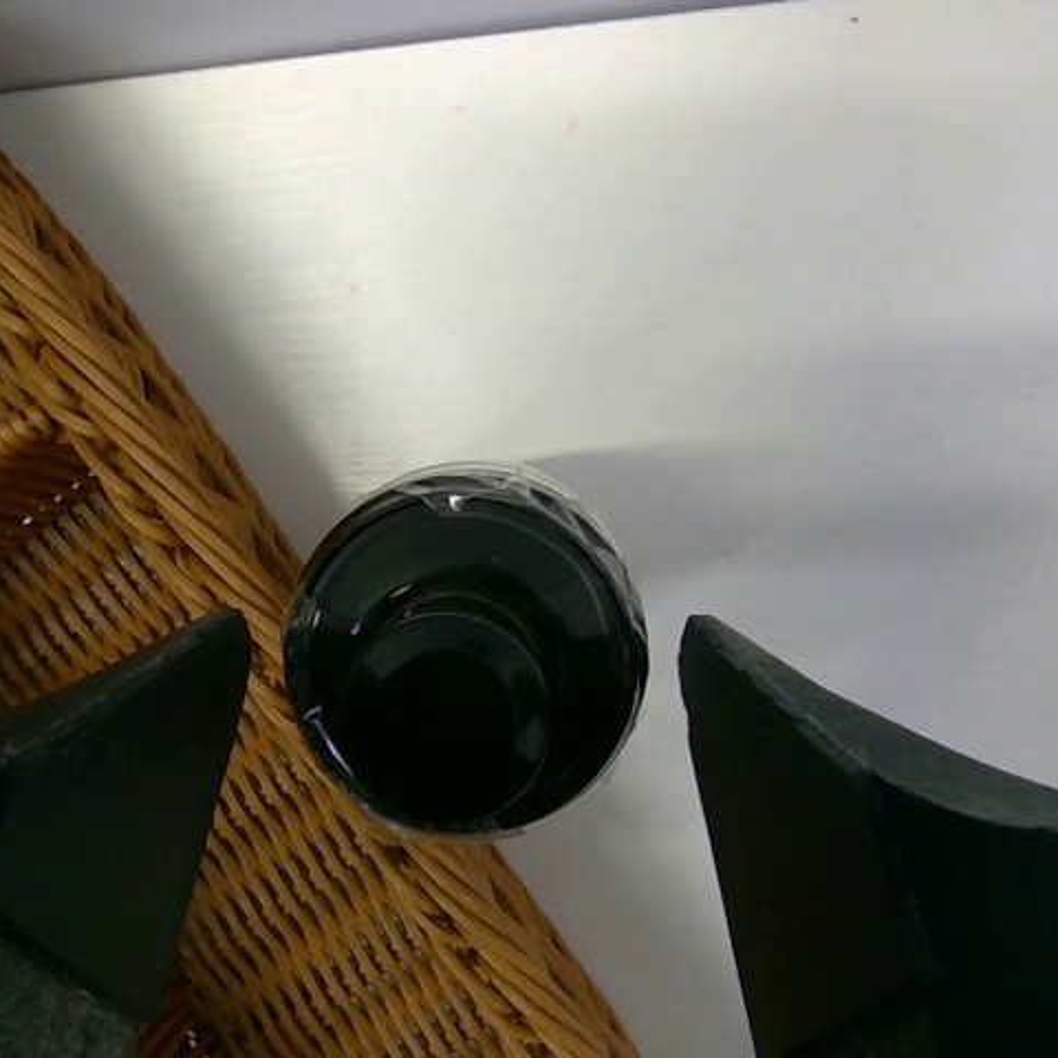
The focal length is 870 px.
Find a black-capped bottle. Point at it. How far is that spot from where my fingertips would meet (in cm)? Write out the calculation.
Where the fingertips would meet: at (460, 632), depth ≈ 14.9 cm
Black-capped bottle: at (468, 642), depth ≈ 10.2 cm
Ahead = object depth - fingertip depth = 10.2 - 14.9 = -4.7 cm
Right of the fingertips ≈ 0.3 cm
Down from the fingertips ≈ -0.5 cm
Straight-line distance = sqrt(ahead^2 + right^2 + down^2) = sqrt((-4.7)^2 + 0.3^2 + (-0.5)^2) = 4.7 cm
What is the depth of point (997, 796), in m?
0.072
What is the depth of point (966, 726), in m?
0.234
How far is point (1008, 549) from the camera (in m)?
0.231
